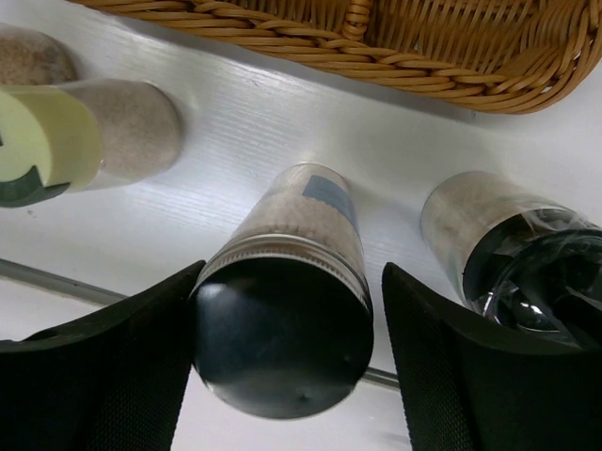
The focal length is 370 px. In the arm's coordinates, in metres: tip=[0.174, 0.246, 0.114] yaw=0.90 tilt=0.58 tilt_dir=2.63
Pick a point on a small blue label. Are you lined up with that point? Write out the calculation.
Small blue label: at (321, 188)
Spot straight below the gripper: (294, 270)
Error right in the picture ~ 0.007 m
Error up in the picture ~ 0.027 m
Picture right, in the arm's axes = (cos(yaw), sin(yaw)) = (cos(0.90), sin(0.90)) = (0.622, 0.783)
Picture up, in the arm's axes = (-sin(yaw), cos(yaw)) = (-0.783, 0.622)
Move = error right * picture right + error up * picture up = 0.007 * (0.622, 0.783) + 0.027 * (-0.783, 0.622) = (-0.017, 0.022) m
Target = tip + move = (0.174, 0.246) + (-0.017, 0.022) = (0.157, 0.268) m
Distance to move = sqrt((-0.017)**2 + 0.022**2) = 0.028 m
Lined up (within 0.02 m)? 0.028 >= 0.02, so no
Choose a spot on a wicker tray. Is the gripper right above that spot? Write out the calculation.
Wicker tray: at (483, 55)
Spot straight below the gripper: (294, 270)
Error right in the picture ~ 0.092 m
Error up in the picture ~ 0.091 m
Picture right, in the arm's axes = (cos(yaw), sin(yaw)) = (cos(0.90), sin(0.90)) = (0.622, 0.783)
Picture up, in the arm's axes = (-sin(yaw), cos(yaw)) = (-0.783, 0.622)
Move = error right * picture right + error up * picture up = 0.092 * (0.622, 0.783) + 0.091 * (-0.783, 0.622) = (-0.014, 0.129) m
Target = tip + move = (0.174, 0.246) + (-0.014, 0.129) = (0.160, 0.375) m
Distance to move = sqrt((-0.014)**2 + 0.129**2) = 0.130 m
Lined up (within 0.02 m)? 0.130 >= 0.02, so no
